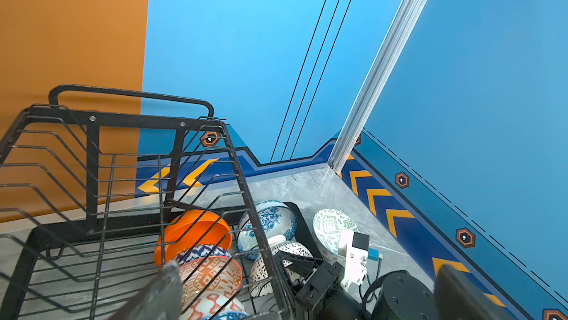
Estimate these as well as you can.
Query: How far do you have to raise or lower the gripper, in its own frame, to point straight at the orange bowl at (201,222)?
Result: down: 21.0 centimetres
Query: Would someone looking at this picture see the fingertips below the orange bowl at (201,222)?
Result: yes
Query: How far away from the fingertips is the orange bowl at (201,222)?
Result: 36.0 centimetres
